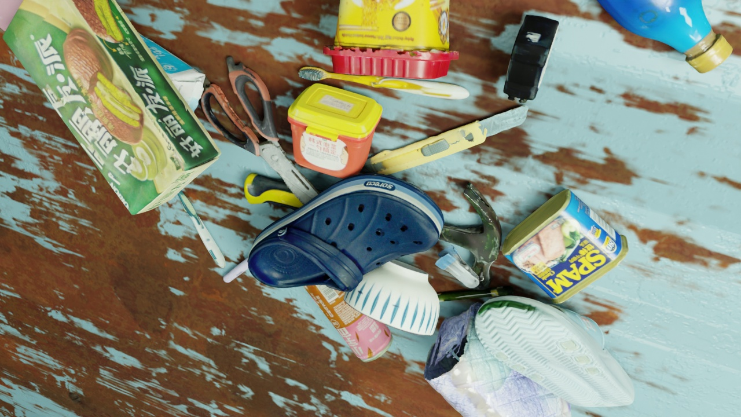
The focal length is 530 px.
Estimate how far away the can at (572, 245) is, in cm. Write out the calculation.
Edges: (530, 214), (598, 278)
True span across the line of sight ≈ 10.1 cm
Span in the image = √((598 − 530)² + (278 − 214)²) = 93 px
Distance = focal length × true span / span in the image = 530 × 10.1 / 93 = 57.6 cm
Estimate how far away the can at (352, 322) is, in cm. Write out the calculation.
Edges: (321, 285), (377, 358)
True span across the line of sight ≈ 12.3 cm
Span in the image = √((377 − 321)² + (358 − 285)²) = 92 px
Distance = focal length × true span / span in the image = 530 × 12.3 / 92 = 70.9 cm
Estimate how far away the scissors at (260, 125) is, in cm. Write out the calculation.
Edges: (226, 58), (309, 200)
True span across the line of sight ≈ 19.4 cm
Span in the image = √((309 − 226)² + (200 − 58)²) = 164 px
Distance = focal length × true span / span in the image = 530 × 19.4 / 164 = 62.7 cm
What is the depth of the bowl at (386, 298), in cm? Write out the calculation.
Edges: (346, 292), (435, 329)
True span across the line of sight ≈ 11.6 cm
Span in the image = √((435 − 346)² + (329 − 292)²) = 96 px
Distance = focal length × true span / span in the image = 530 × 11.6 / 96 = 64.0 cm
